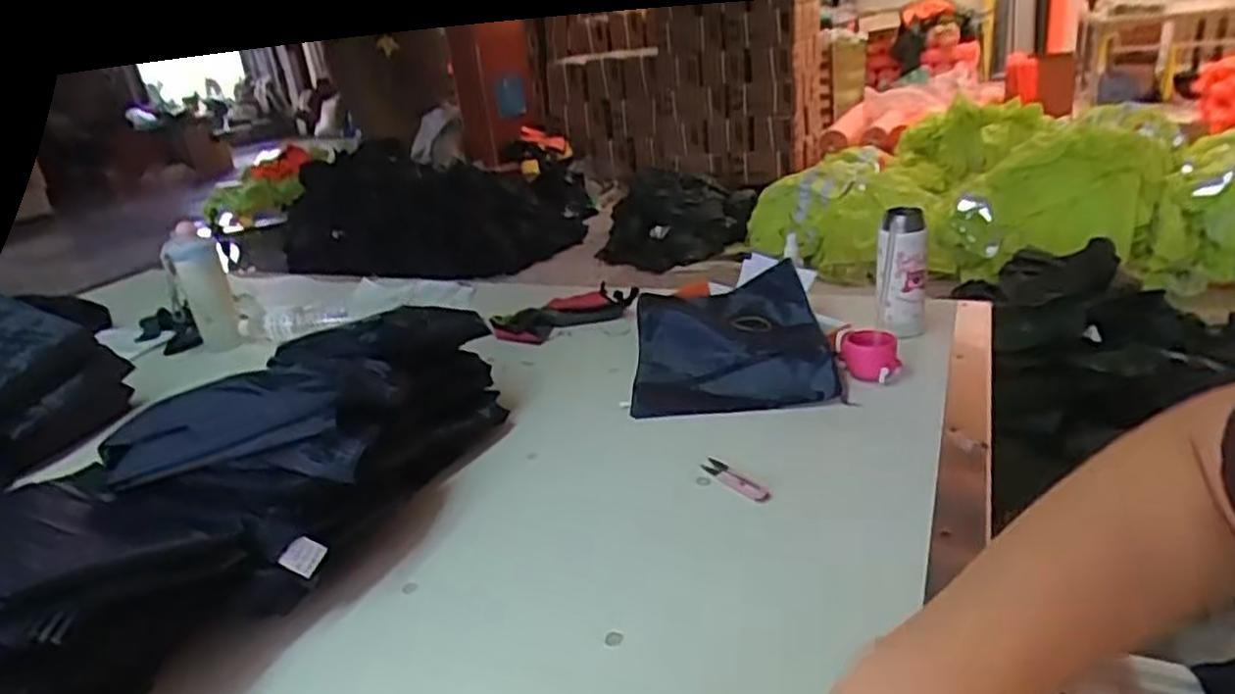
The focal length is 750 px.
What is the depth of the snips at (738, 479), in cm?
83.4
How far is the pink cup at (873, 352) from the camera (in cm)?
101.2
